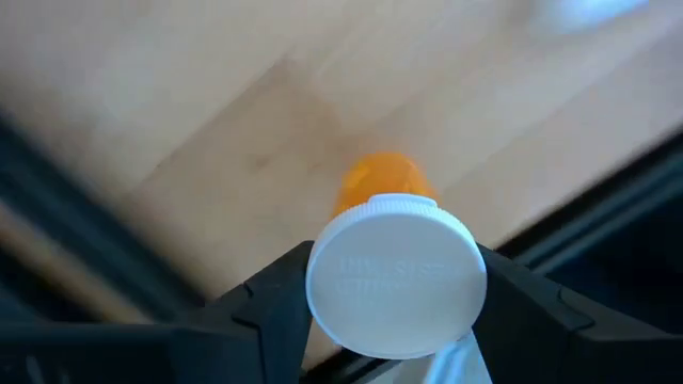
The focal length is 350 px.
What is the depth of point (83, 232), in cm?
14.6
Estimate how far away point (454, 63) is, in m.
0.160
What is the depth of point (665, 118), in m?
0.184
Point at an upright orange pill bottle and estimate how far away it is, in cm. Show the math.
Pixel: (394, 266)
Opposite edges: (324, 229), (483, 300)
Size in pixels = √((483 − 324)² + (300 − 229)²) = 174 px
Real size ≈ 4.5 cm
Depth = focal length × real size ÷ size in pixels = 350 × 4.5 ÷ 174 = 9.1 cm
